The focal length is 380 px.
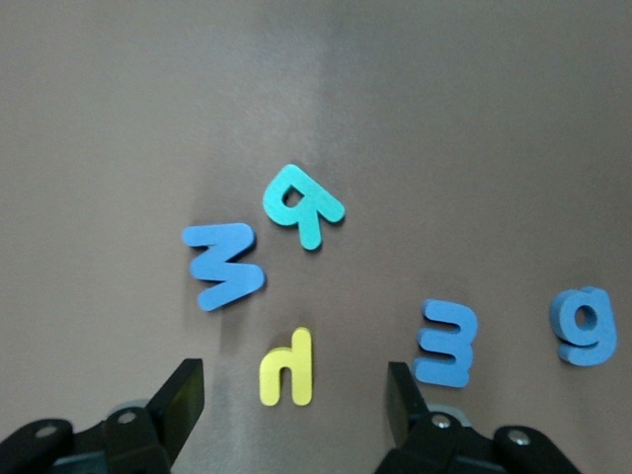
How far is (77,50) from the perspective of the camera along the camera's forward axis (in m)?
0.179

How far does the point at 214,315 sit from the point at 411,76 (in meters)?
0.144

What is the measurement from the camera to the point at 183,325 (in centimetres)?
17.8

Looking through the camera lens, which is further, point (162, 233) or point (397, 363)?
point (162, 233)

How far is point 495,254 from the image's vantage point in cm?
17.6

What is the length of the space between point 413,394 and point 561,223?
111mm

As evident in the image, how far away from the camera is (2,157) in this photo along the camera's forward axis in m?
0.179

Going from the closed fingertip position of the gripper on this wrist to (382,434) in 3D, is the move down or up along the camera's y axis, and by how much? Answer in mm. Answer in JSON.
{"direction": "down", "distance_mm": 27}

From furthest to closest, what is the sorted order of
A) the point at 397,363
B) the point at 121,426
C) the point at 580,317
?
the point at 580,317 → the point at 397,363 → the point at 121,426

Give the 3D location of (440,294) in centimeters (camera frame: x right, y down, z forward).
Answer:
(5.6, 2.5, 17.6)

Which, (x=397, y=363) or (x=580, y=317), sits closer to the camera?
(x=397, y=363)

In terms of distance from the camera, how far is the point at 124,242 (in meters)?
0.178

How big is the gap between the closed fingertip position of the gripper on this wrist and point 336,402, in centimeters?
2.5

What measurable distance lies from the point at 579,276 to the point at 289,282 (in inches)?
5.26

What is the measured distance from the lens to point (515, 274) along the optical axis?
176 mm

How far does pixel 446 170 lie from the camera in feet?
0.578

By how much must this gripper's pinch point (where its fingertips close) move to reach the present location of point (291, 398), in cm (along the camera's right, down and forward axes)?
(-0.2, 1.1, 1.3)

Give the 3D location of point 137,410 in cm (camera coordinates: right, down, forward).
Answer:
(-5.4, 5.0, 11.3)

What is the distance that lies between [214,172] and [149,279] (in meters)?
0.059

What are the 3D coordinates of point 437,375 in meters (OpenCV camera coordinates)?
(0.053, 0.060, 0.170)

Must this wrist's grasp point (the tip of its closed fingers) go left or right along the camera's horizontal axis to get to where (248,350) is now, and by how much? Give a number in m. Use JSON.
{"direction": "left", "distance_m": 0.022}

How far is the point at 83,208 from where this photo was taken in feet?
0.585

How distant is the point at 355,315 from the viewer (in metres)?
0.177

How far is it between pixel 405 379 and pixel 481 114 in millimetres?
124

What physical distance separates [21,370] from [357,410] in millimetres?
159

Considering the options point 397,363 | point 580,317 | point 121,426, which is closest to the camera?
point 121,426
